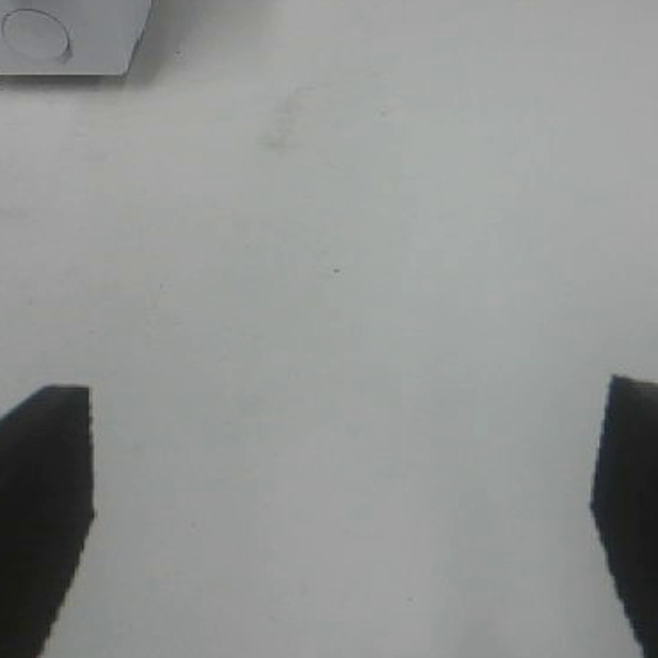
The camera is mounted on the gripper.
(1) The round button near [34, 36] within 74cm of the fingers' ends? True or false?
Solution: True.
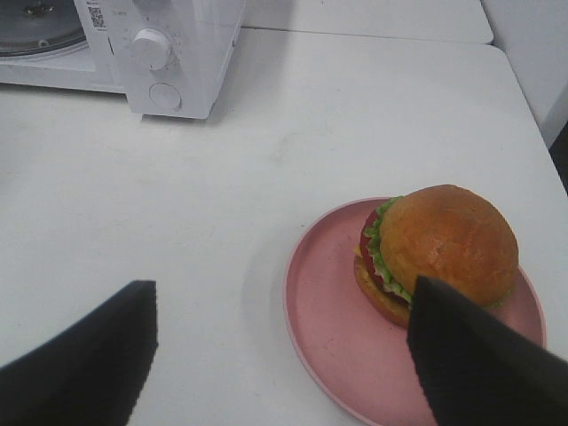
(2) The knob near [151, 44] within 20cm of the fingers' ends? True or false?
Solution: False.
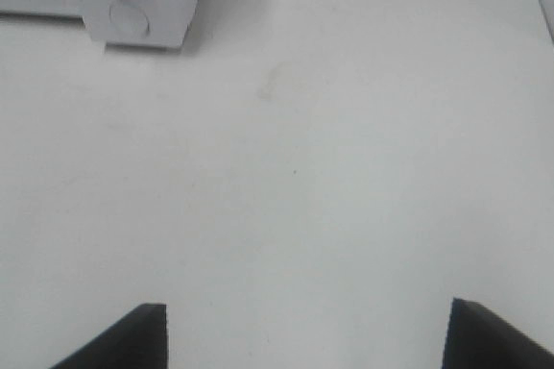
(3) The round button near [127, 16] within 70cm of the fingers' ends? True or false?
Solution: True.
